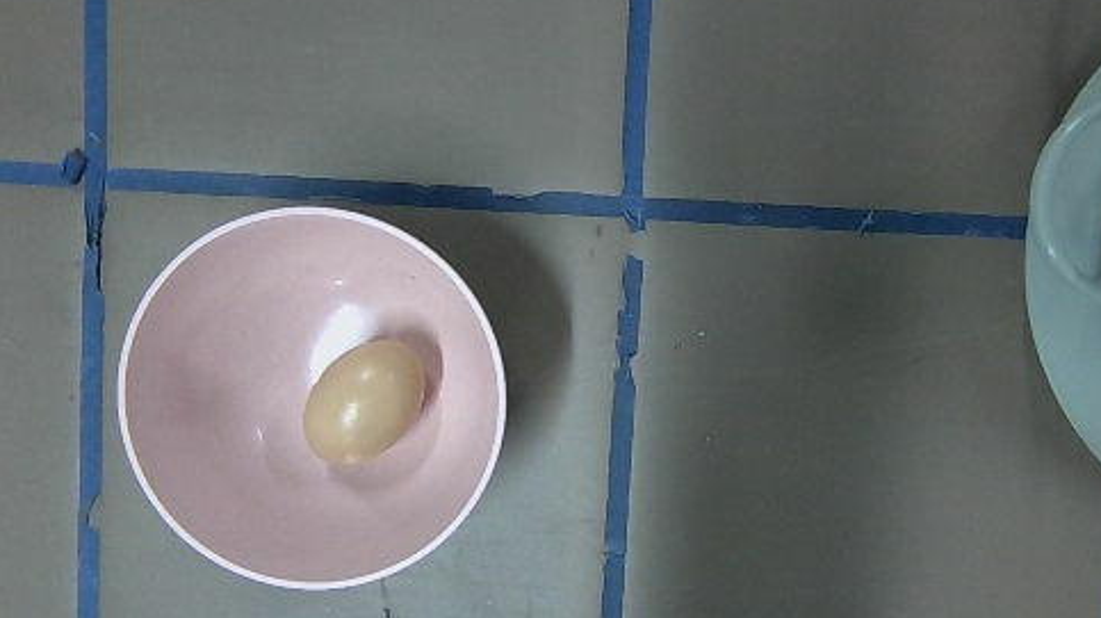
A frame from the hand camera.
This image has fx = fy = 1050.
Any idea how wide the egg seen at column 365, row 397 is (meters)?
0.058 meters
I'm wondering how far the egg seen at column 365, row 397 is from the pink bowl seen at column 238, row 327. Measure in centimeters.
6.8 centimeters
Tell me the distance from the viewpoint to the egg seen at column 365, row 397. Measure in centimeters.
43.7 centimeters
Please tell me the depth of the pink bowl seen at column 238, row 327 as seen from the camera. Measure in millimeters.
454 millimeters
